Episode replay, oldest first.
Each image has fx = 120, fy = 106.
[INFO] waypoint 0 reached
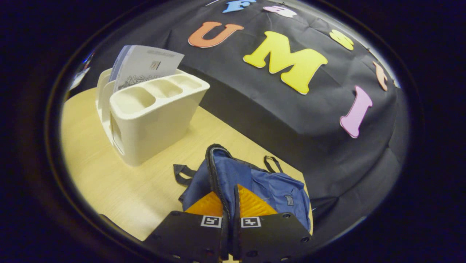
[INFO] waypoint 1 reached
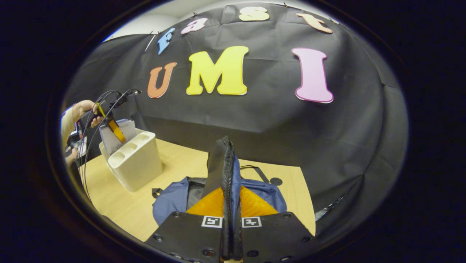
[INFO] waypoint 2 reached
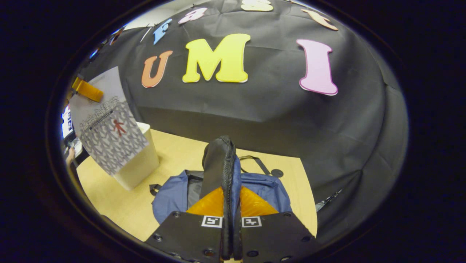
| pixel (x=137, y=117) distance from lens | 717 millimetres |
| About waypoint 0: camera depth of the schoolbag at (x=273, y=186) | 289 millimetres |
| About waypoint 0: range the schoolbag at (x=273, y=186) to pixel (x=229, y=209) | 254 millimetres |
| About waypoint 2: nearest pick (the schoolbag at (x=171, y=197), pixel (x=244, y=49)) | the schoolbag at (x=171, y=197) |
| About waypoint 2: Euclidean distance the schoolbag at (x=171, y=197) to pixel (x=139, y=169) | 180 millimetres |
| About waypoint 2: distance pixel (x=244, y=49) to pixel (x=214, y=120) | 410 millimetres |
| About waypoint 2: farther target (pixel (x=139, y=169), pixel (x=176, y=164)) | pixel (x=176, y=164) |
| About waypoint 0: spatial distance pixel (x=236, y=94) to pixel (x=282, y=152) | 411 millimetres |
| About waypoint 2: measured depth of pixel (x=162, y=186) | 292 millimetres |
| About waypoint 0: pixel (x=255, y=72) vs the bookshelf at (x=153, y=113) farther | pixel (x=255, y=72) |
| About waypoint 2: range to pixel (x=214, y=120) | 551 millimetres |
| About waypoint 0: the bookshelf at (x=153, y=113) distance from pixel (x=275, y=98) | 480 millimetres |
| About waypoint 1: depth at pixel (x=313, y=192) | 486 millimetres |
